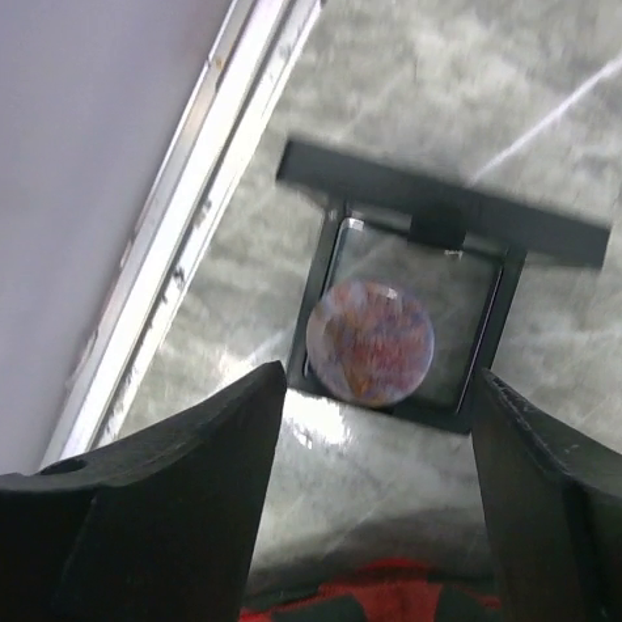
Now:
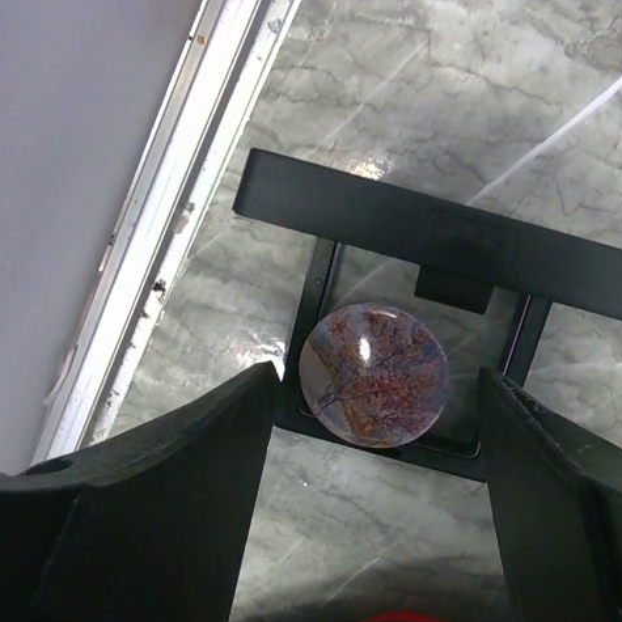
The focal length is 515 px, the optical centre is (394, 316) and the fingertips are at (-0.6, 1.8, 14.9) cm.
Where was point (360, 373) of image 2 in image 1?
[358, 338]
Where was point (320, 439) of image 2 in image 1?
[323, 397]
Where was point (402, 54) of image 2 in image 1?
[393, 75]
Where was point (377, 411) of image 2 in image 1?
[372, 372]
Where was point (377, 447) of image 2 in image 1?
[372, 404]
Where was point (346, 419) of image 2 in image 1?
[345, 379]
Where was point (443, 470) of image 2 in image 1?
[429, 426]
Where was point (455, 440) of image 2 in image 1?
[439, 401]
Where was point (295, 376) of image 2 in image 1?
[302, 342]
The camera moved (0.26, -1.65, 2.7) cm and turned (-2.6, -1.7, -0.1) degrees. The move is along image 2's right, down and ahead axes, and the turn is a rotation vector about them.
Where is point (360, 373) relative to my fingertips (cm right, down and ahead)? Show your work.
Same point in image 1: (358, 338)
Lens distortion: small
Without the rotation = (358, 338) rotated by (2.6, 1.7, 0.1) degrees = (373, 315)
Disparity in y = 315 - 373 = -58 px
Pixels from centre = 315 - 316 = -1 px
Depth = (focal length * move down - pixels from centre * move ahead) / disparity = (515 * (-1.65) - (-1) * 2.7) / (-58) = (-849.75 - (-2.7)) / (-58) = -847.05 / (-58) = 14.6 cm
Right of the camera = (x - centre x) * depth / focal length = (360 - 394) * 14.6 / 515 = -1.0 cm
Down from the camera = (y - centre y) * depth / focal length = (373 - 316) * 14.6 / 515 = 1.6 cm
From the fingertips = (right, down, depth) - fingertips = (-1.0, 1.6, 14.6) - (-0.6, 1.8, 14.9) = (-0.4, -0.2, -0.3) cm
Between the fingers? yes
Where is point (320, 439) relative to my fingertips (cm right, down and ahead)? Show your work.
Same point in image 1: (323, 397)
Lens distortion: small
Without the rotation = (323, 397) rotated by (2.6, 1.7, 0.1) degrees = (339, 373)
Disparity in y = 373 - 439 = -66 px
Pixels from centre = 373 - 316 = 57 px
Depth = (focal length * move down - pixels from centre * move ahead) / disparity = (515 * (-1.65) - 57 * 2.7) / (-66) = (-849.75 - 153.9) / (-66) = -1003.65 / (-66) = 15.2 cm
Right of the camera = (x - centre x) * depth / focal length = (320 - 394) * 15.2 / 515 = -2.2 cm
Down from the camera = (y - centre y) * depth / focal length = (439 - 316) * 15.2 / 515 = 3.6 cm
From the fingertips = (right, down, depth) - fingertips = (-2.2, 3.6, 15.2) - (-0.6, 1.8, 14.9) = (-1.6, 1.8, 0.3) cm
Between the fingers? maybe
